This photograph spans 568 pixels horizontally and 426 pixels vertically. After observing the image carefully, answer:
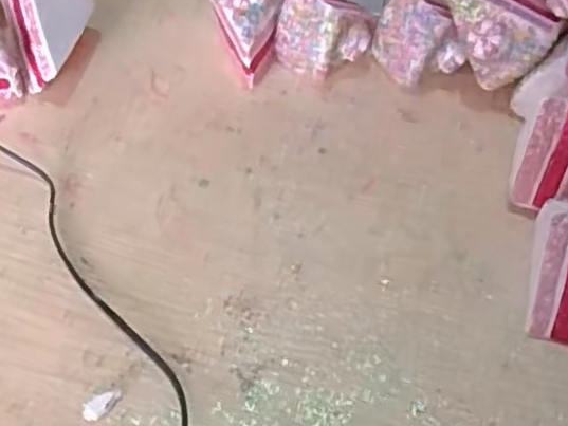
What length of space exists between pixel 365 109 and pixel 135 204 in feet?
0.64

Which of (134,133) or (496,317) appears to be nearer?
(496,317)

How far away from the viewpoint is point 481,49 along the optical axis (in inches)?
21.26

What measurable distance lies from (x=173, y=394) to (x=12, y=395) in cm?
10.7

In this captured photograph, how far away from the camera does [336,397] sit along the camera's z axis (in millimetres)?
463

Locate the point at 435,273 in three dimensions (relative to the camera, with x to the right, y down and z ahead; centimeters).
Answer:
(10.4, 4.1, 51.0)

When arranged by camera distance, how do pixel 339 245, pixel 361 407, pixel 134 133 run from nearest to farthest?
pixel 361 407 → pixel 339 245 → pixel 134 133

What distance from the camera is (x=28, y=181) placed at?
55.0 centimetres

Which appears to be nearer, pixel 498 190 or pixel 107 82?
pixel 498 190

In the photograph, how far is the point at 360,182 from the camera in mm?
545

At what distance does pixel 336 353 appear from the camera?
0.48 metres

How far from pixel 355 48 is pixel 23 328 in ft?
1.07

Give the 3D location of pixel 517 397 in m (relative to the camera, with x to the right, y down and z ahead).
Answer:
(0.145, 0.115, 0.464)

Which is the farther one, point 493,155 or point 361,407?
point 493,155

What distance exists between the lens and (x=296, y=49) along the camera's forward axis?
58.6cm

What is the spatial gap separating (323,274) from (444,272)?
0.08 metres

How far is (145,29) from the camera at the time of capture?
2.091 ft

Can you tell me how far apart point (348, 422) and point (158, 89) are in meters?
0.31

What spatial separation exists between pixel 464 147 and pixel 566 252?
127 millimetres

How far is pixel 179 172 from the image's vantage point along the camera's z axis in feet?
1.82

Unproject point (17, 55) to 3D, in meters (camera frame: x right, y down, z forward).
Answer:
(-0.219, -0.129, 0.587)

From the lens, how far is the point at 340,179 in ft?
1.80

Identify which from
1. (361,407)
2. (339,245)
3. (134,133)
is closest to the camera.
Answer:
(361,407)
